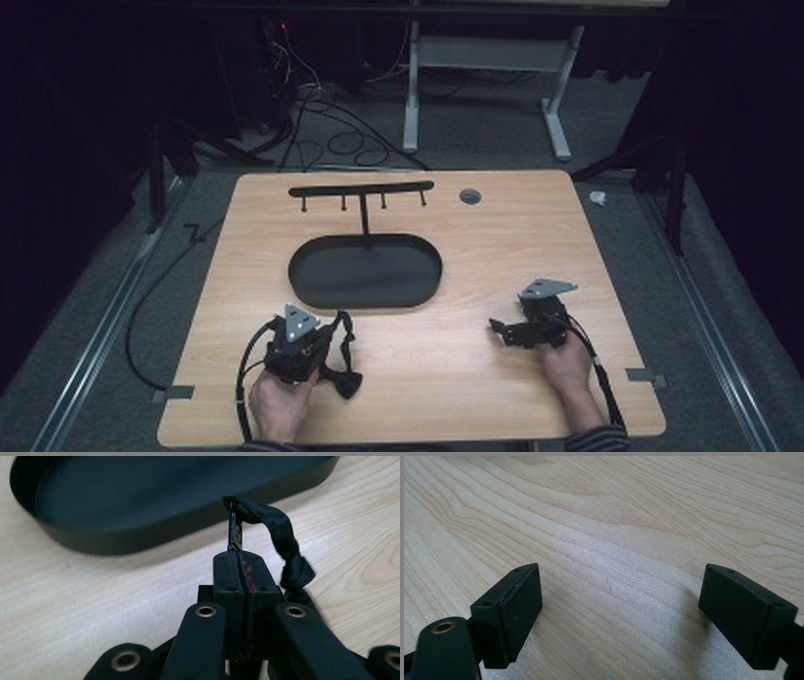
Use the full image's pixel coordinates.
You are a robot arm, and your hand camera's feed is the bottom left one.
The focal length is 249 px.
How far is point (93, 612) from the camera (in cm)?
16.2
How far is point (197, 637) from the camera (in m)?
0.061
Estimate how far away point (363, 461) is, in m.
0.247
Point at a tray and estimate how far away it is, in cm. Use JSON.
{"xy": [112, 537], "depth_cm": 16.3}
